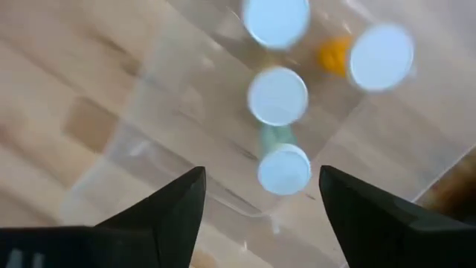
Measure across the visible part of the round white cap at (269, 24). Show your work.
Real size: about 2.6 cm
Edges: (244, 24), (308, 24)
Apparent size = 308 - 244 = 64 px
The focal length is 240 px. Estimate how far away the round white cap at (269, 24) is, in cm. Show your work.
Depth = focal length * real size / apparent size = 240 * 2.6 / 64 = 9.8 cm
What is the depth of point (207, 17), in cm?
15.8
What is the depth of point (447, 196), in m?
0.19
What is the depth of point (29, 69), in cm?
17.7
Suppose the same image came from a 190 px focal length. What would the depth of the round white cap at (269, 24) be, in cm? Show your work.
Depth = focal length * real size / apparent size = 190 * 2.6 / 64 = 7.7 cm
